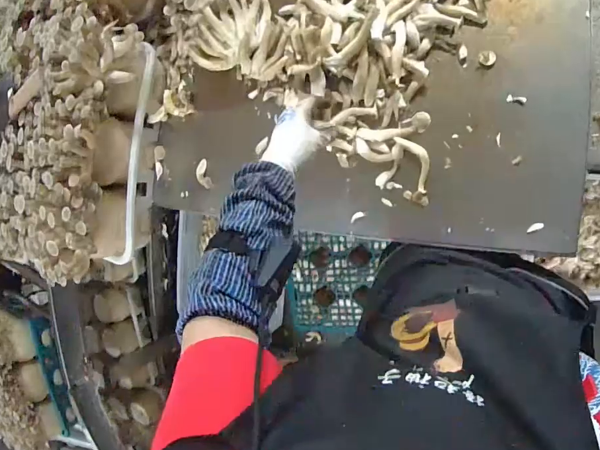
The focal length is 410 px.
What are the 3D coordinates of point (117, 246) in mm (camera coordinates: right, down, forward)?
(-419, 58, 851)

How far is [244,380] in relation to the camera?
30.7 cm

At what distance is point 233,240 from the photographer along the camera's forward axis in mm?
470

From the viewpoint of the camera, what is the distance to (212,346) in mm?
366

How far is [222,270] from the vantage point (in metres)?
0.443

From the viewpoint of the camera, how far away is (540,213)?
0.567 m

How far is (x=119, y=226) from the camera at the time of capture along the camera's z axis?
2.763 ft

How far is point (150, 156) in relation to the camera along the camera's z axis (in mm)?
810

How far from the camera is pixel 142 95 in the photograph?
2.400 feet

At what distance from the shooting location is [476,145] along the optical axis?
0.596 m

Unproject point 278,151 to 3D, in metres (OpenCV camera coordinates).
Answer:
(-0.031, -0.099, 0.551)
